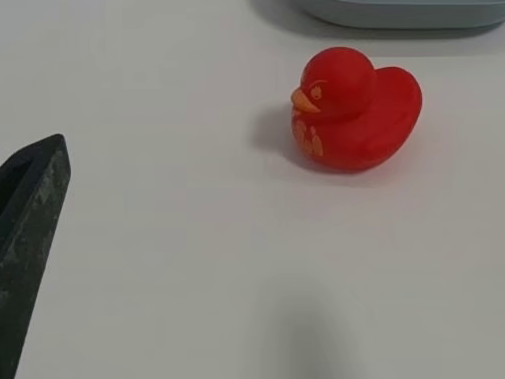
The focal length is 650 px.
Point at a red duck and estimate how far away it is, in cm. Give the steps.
Position in the image: (358, 103)
Opposite edges: (296, 89), (408, 136)
Size in the image = sqrt((408 - 296)^2 + (136 - 89)^2) = 121 px
Real size: about 4.5 cm
Depth = focal length * real size / size in the image = 650 * 4.5 / 121 = 24.2 cm
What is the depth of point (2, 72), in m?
0.291
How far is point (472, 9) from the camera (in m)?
0.286
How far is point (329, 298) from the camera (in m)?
0.204
